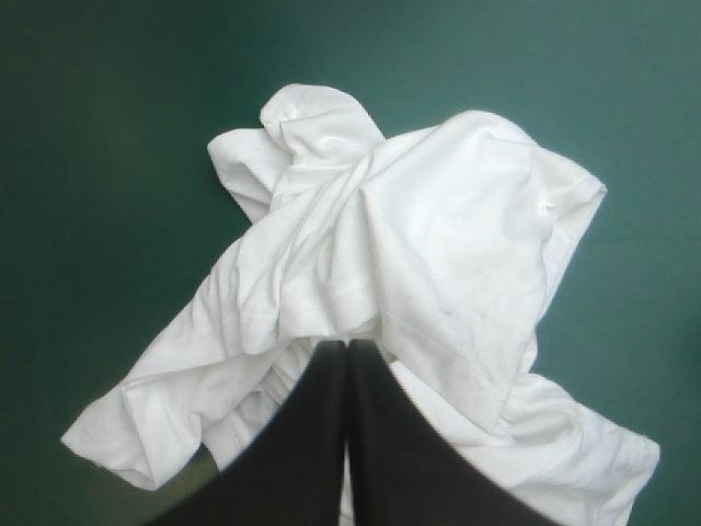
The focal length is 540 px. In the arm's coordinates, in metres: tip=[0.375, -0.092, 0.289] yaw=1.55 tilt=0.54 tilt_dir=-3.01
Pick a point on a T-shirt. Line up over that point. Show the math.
T-shirt: pixel (438, 252)
Where the gripper would land: (381, 347)
Gap right in the picture ≈ 0.032 m
Gap up in the picture ≈ 0.048 m
Picture right, in the arm's axes = (cos(yaw), sin(yaw)) = (cos(1.55), sin(1.55)) = (0.021, 1.000)
Picture up, in the arm's axes = (-sin(yaw), cos(yaw)) = (-1.000, 0.021)
Move = gap right · picture right + gap up · picture up = 0.032 · (0.021, 1.000) + 0.048 · (-1.000, 0.021) = (-0.047, 0.033) m
New position = tip + move = (0.375, -0.092) + (-0.047, 0.033) = (0.328, -0.059) m
Distance to move = √((-0.047)² + 0.033²) = 0.057 m
Lined up to begin with (within 0.02 m)? 0.057 ≥ 0.02, so no
